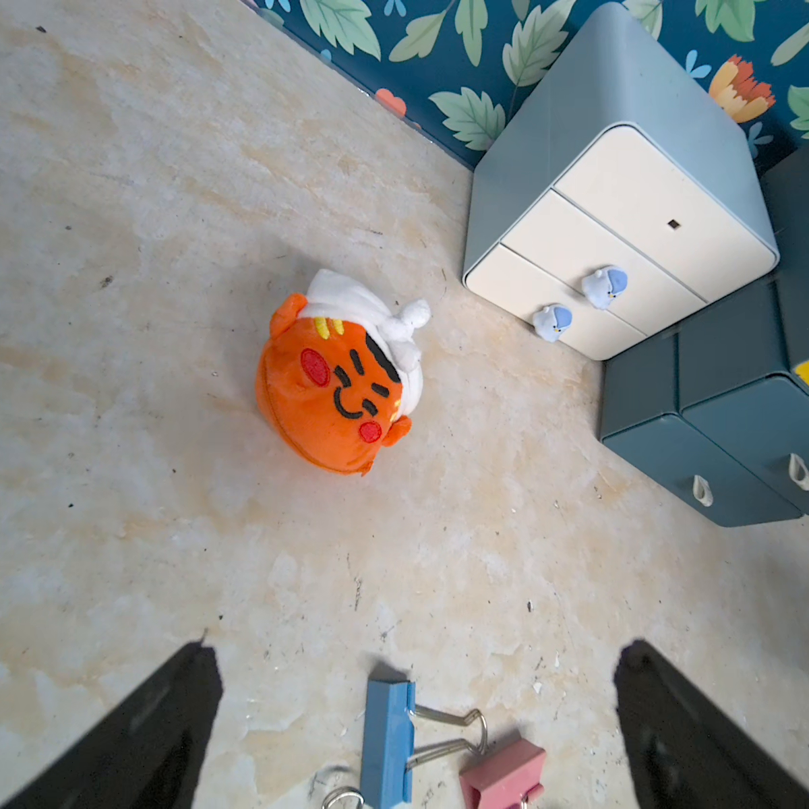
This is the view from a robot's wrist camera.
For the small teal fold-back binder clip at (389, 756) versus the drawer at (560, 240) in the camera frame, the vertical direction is down.
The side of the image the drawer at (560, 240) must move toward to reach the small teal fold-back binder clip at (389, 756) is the left.
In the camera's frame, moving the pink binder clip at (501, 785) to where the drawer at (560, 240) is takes 2.2 inches right, 12.3 inches up and 3.1 inches forward.
